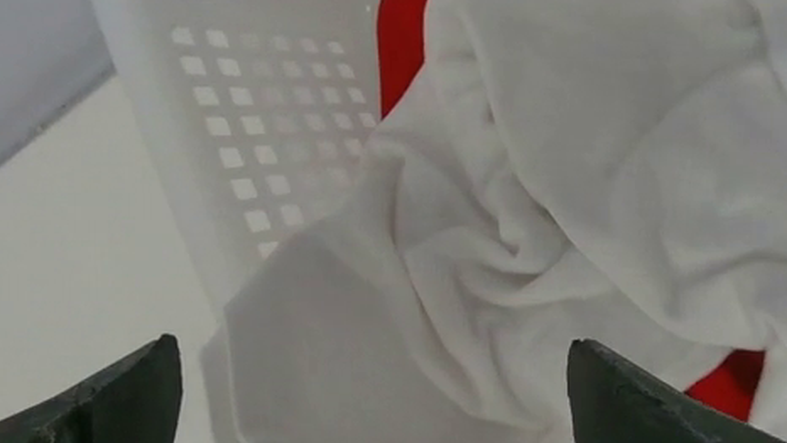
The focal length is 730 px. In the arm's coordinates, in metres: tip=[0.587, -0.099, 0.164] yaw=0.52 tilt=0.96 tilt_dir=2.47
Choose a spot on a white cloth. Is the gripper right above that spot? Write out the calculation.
White cloth: at (742, 137)
Going straight down, the gripper lands at: (494, 320)
Offset right in the picture ≈ 0.066 m
Offset up in the picture ≈ 0.050 m
Picture right, in the arm's axes = (cos(yaw), sin(yaw)) = (cos(0.52), sin(0.52)) = (0.868, 0.497)
Picture up, in the arm's axes = (-sin(yaw), cos(yaw)) = (-0.497, 0.868)
Move = offset right × picture right + offset up × picture up = 0.066 × (0.868, 0.497) + 0.050 × (-0.497, 0.868) = (0.032, 0.076) m
Goal = tip + move = (0.587, -0.099) + (0.032, 0.076) = (0.619, -0.023) m
Length of the move = √(0.032² + 0.076²) = 0.082 m
Lined up (within 0.02 m)? 0.082 ≥ 0.02, so no
